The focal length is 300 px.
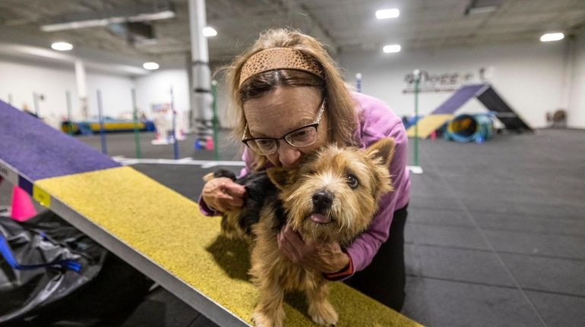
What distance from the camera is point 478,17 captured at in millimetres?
11570

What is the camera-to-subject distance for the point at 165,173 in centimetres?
537

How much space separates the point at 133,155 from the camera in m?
8.20

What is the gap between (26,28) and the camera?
13.0m

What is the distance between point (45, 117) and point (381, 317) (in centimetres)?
1886

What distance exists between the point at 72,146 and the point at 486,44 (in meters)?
19.0

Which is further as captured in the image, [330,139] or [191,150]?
[191,150]

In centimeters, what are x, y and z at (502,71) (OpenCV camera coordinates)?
(1106, -484, 1599)

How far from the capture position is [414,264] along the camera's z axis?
2.21 meters

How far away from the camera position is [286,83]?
40.0 inches

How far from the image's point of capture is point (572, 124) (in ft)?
6.56

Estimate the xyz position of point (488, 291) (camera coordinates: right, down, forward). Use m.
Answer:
(1.18, 0.77, 1.82)

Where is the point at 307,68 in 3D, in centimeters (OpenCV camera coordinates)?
(5, -33, 106)

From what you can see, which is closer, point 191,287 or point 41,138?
point 191,287

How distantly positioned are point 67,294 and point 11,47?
743 inches

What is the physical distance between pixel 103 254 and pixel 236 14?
10847 mm

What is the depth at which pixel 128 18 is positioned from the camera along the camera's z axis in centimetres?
1100

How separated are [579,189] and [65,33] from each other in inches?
723

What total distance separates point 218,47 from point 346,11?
5363mm

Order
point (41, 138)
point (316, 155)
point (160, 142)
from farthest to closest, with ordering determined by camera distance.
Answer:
point (160, 142) → point (41, 138) → point (316, 155)

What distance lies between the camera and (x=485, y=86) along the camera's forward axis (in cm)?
1123

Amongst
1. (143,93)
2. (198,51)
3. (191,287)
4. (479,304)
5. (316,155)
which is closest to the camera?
(316,155)

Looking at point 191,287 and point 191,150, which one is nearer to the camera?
point 191,287
